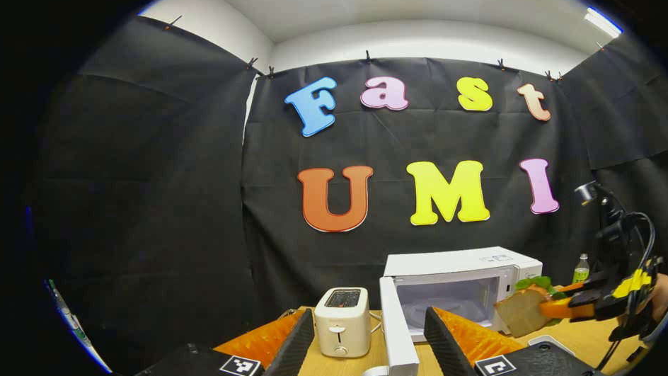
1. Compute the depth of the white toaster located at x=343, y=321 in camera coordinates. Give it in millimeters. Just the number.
390
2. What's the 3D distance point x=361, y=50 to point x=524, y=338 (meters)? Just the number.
1.522
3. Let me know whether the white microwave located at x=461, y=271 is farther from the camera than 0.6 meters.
no
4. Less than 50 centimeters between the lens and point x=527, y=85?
no
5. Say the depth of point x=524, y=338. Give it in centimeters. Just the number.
28.7
